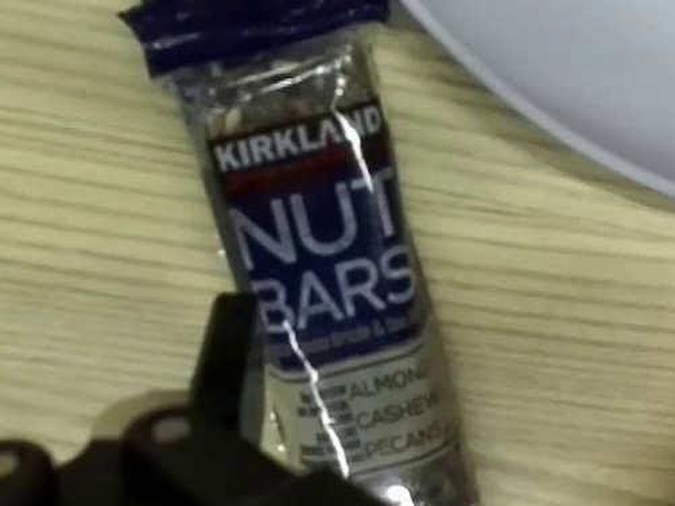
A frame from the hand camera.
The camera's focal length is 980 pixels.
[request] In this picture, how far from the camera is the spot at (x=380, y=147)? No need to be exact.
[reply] The camera is 18 cm from the spot at (x=380, y=147).
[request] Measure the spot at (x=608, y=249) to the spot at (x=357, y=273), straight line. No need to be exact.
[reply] Close to 6 cm.
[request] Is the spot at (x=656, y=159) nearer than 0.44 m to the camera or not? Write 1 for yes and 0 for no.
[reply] 1
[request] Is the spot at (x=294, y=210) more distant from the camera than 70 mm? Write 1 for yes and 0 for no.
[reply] 1
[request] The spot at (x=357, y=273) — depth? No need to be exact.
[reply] 18 cm or so.
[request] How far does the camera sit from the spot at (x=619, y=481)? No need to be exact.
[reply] 21 cm, roughly.
